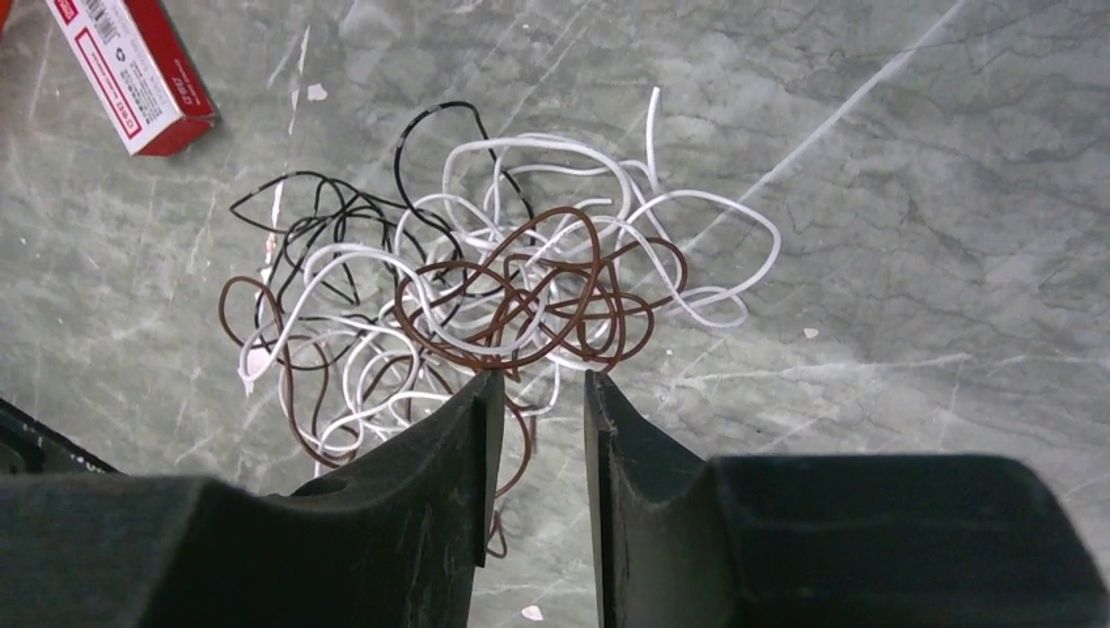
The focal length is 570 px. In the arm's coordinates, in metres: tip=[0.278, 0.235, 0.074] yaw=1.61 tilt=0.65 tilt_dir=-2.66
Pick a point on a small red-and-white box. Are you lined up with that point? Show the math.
Small red-and-white box: pixel (121, 35)
Where the gripper would land if lowered straight down: (603, 316)
Error right in the picture ≈ -0.189 m
Error up in the picture ≈ 0.100 m
Picture right, in the arm's axes = (cos(yaw), sin(yaw)) = (cos(1.61), sin(1.61)) = (-0.039, 0.999)
Picture up, in the arm's axes = (-sin(yaw), cos(yaw)) = (-0.999, -0.039)
Move = error right × picture right + error up × picture up = -0.189 × (-0.039, 0.999) + 0.100 × (-0.999, -0.039) = (-0.093, -0.193) m
New position = tip + move = (0.278, 0.235) + (-0.093, -0.193) = (0.185, 0.042) m
Distance to move = √((-0.093)² + (-0.193)²) = 0.214 m
Lined up (within 0.02 m)? 0.214 ≥ 0.02, so no
